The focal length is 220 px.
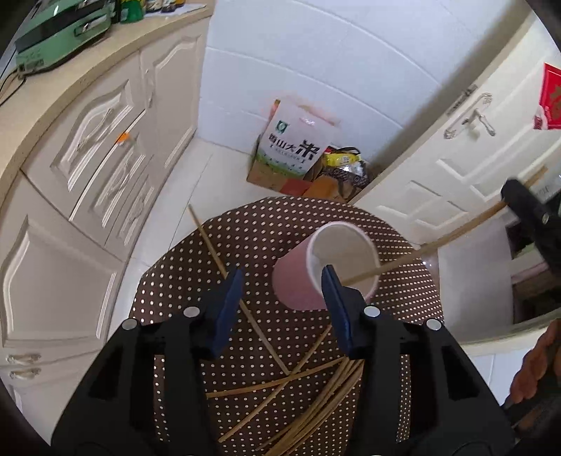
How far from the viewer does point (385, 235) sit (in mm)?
355

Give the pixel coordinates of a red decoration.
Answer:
(551, 98)

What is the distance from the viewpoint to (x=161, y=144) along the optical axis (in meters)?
0.735

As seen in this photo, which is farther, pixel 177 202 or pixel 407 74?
pixel 177 202

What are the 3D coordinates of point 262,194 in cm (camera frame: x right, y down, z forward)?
(-10.2, -11.7, 113.3)

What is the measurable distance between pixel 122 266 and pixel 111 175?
0.424m

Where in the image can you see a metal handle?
[476,117]

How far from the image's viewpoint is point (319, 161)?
98.1 cm

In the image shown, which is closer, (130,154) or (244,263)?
(244,263)

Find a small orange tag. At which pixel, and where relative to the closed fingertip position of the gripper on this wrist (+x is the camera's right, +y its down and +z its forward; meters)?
[123,138], offset (-0.442, -0.254, 0.321)

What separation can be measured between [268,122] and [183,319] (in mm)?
1040

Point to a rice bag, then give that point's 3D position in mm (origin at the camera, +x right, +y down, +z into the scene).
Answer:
(296, 140), at (58, -311, 844)

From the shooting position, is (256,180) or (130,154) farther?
(256,180)

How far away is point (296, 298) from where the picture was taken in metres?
0.212

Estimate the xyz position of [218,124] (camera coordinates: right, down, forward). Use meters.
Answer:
(-0.338, -0.491, 1.041)

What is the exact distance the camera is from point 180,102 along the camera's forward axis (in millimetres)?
725

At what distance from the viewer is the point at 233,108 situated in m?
0.931

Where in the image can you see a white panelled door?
[466, 154]

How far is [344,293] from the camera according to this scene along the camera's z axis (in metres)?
0.081

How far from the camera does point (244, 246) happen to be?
271 millimetres

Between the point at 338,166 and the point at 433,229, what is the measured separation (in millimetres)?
816

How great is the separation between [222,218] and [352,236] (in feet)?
0.543

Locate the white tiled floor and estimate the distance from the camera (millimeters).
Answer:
[210,175], 1091 millimeters
